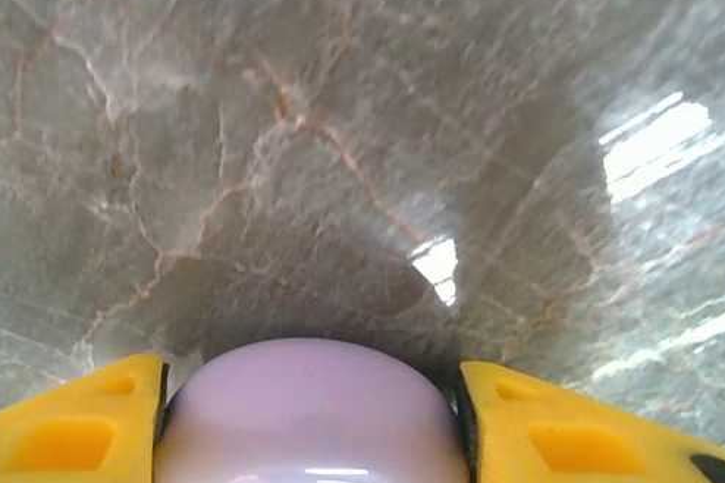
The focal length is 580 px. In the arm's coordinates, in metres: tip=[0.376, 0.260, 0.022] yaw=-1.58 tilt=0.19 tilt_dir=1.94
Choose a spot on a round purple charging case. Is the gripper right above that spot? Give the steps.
Round purple charging case: pixel (292, 433)
Where the gripper would land: (325, 388)
Offset right in the picture ≈ 0.000 m
Offset up in the picture ≈ 0.014 m (measured in the arm's xy plane; from this camera angle, the point appears below the landing spot)
Picture right, in the arm's axes = (cos(yaw), sin(yaw)) = (cos(-1.58), sin(-1.58)) = (-0.009, -1.000)
Picture up, in the arm's axes = (-sin(yaw), cos(yaw)) = (1.000, -0.009)
Move = offset right × picture right + offset up × picture up = 0.000 × (-0.009, -1.000) + 0.014 × (1.000, -0.009) = (0.014, 0.000) m
New position = tip + move = (0.376, 0.260) + (0.014, 0.000) = (0.390, 0.260) m
Length of the move = √(0.014² + 0.000²) = 0.014 m
Lined up (within 0.02 m)? 0.014 < 0.02, so yes
